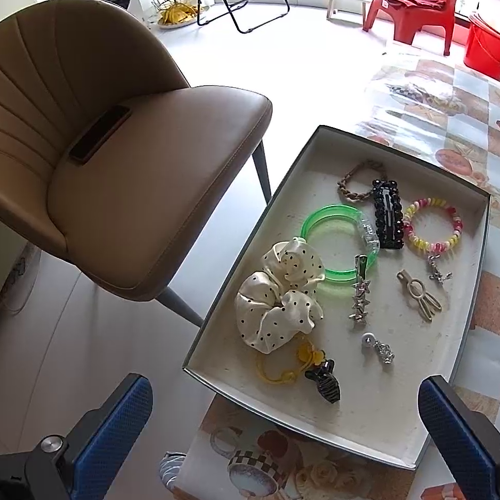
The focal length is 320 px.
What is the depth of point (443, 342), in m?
0.272
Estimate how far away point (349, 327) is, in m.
0.281
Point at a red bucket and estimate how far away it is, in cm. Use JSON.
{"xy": [491, 51], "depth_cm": 103.8}
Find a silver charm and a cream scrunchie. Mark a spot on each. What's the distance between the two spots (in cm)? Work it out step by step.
Silver charm: pixel (368, 338), depth ≈ 27.2 cm
Cream scrunchie: pixel (267, 322), depth ≈ 25.3 cm
Difference across the image ≈ 8.8 cm
Depth difference = 27.2 - 25.3 = 1.9 cm
Distance = sqrt(difference across the image^2 + depth difference^2) = sqrt(8.8^2 + 1.9^2) = 9.0 cm
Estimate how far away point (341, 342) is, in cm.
27.7
